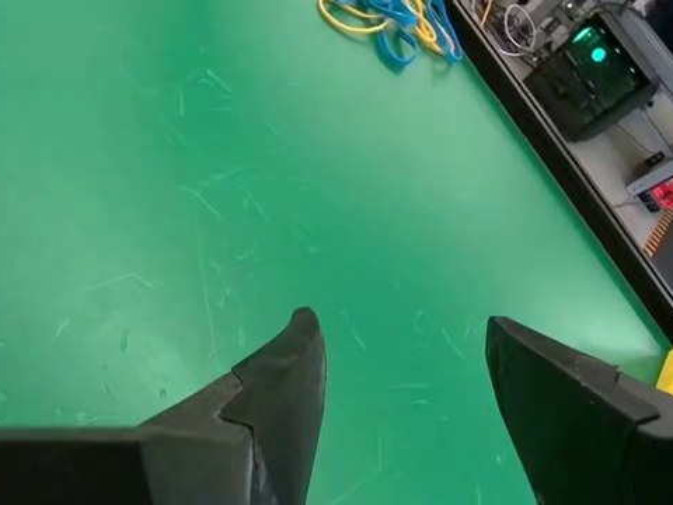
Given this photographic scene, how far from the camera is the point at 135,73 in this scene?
22.8cm

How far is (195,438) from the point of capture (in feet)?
0.138

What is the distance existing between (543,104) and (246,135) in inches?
105.61

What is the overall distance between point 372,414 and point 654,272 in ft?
1.023

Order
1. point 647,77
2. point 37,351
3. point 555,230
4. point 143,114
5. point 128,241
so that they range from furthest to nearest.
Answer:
1. point 647,77
2. point 555,230
3. point 143,114
4. point 128,241
5. point 37,351

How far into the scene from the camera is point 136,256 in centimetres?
18.9

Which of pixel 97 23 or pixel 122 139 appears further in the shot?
pixel 97 23

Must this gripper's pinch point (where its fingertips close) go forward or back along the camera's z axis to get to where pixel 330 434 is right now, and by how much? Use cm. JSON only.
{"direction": "forward", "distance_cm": 8.6}

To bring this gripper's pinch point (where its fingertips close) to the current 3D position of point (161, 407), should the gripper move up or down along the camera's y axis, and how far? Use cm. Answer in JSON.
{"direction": "down", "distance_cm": 3.7}

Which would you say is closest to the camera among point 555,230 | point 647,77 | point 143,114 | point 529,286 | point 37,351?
point 37,351

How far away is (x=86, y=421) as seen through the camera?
157 mm

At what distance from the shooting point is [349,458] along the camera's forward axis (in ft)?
0.632

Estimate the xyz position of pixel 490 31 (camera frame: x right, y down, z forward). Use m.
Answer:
(0.863, -1.240, 2.489)

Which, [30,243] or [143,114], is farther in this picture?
[143,114]

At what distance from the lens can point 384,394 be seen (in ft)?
0.704

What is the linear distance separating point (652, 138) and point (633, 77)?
0.885 meters

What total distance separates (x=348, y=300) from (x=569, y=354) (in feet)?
0.500

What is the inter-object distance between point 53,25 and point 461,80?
29.6 cm

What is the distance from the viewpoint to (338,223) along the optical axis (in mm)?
248

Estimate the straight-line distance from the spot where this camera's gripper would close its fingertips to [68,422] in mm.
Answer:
122

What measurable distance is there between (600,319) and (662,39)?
2.591 metres

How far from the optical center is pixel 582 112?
7.896 ft

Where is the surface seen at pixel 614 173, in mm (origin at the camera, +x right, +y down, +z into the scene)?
(1612, -459, 2510)

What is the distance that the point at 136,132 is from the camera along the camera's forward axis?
0.702 ft

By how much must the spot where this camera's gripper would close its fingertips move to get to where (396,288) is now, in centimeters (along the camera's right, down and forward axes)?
(1.3, 0.1, 14.0)

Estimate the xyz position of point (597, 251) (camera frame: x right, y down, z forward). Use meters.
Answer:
(0.225, -0.001, 0.375)

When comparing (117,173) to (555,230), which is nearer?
(117,173)
